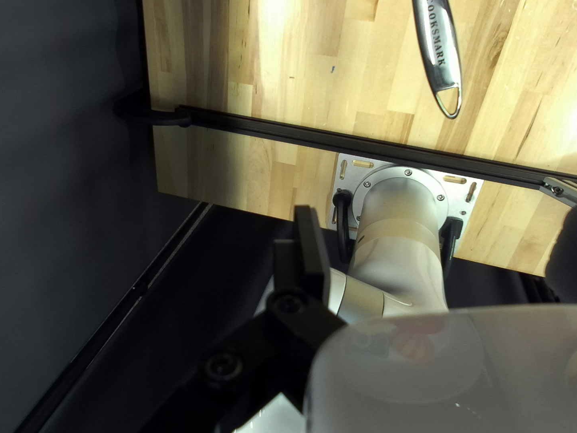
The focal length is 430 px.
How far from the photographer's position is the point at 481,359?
0.233 feet

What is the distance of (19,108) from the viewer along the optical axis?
0.48 meters

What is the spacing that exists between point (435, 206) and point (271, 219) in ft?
2.02

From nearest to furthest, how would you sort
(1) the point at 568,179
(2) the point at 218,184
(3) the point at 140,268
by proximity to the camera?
(1) the point at 568,179 → (2) the point at 218,184 → (3) the point at 140,268

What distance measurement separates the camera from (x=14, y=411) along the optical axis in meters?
0.59

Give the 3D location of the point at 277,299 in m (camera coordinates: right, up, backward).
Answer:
(-0.003, -0.020, -0.103)

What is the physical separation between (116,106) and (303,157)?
276 mm

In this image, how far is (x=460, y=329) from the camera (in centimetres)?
7.7

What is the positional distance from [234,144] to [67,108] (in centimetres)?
22.9

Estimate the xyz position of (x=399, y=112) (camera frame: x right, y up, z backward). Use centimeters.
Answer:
(13.7, 12.9, -54.4)

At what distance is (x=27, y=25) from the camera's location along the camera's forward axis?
1.529 ft

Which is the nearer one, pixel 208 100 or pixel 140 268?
pixel 208 100

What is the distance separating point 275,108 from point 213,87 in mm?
91

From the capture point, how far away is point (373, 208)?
514mm

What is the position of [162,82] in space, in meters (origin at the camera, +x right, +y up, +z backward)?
(-0.179, 0.190, -0.597)

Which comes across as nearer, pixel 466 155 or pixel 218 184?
pixel 466 155

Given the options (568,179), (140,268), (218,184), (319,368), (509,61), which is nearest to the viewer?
(319,368)

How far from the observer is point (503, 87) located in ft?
1.65

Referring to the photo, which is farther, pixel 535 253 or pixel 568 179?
pixel 535 253

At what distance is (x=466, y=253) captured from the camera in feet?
2.05

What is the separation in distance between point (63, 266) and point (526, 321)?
668 mm

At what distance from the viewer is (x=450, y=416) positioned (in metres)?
0.06
